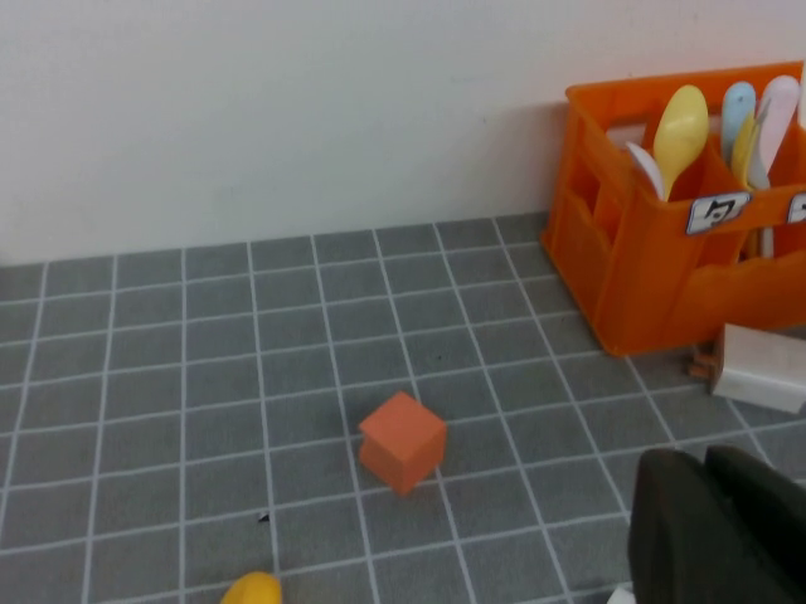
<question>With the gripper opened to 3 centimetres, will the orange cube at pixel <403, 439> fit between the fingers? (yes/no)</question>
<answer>No</answer>
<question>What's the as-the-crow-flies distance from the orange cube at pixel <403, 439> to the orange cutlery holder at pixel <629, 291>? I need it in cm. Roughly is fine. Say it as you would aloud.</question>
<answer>Eighteen centimetres</answer>
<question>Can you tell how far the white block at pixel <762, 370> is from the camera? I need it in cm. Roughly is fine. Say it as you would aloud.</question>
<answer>Forty-nine centimetres</answer>
